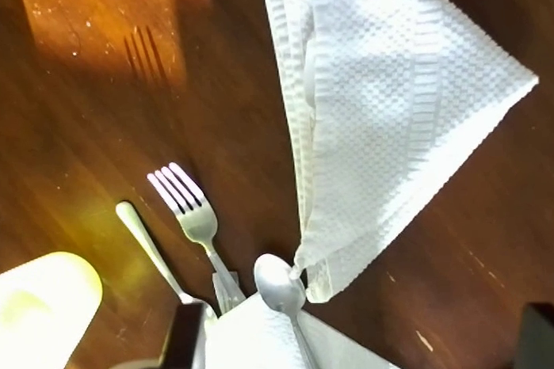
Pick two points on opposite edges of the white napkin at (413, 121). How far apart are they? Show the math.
True size ≈ 13.3 cm
Endpoints: (291, 136), (506, 110)
Size in pixels = √((506 - 291)² + (136 - 110)²) = 217 px
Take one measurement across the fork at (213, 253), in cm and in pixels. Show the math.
True size ≈ 11.5 cm
Endpoints: (165, 166), (240, 302)
Size in pixels = √((240 - 165)² + (302 - 166)²) = 155 px
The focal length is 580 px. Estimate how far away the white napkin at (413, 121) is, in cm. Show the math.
Depth = focal length × true size / size in pixels = 580 × 13.3 / 217 = 35.5 cm
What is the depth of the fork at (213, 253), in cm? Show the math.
Depth = focal length × true size / size in pixels = 580 × 11.5 / 155 = 43.0 cm
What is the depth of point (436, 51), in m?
0.337
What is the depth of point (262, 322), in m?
0.445
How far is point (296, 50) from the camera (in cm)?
35.8
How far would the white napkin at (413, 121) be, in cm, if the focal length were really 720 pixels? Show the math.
Depth = focal length × true size / size in pixels = 720 × 13.3 / 217 = 44.1 cm
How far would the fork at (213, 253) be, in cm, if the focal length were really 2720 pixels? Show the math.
Depth = focal length × true size / size in pixels = 2720 × 11.5 / 155 = 201.8 cm
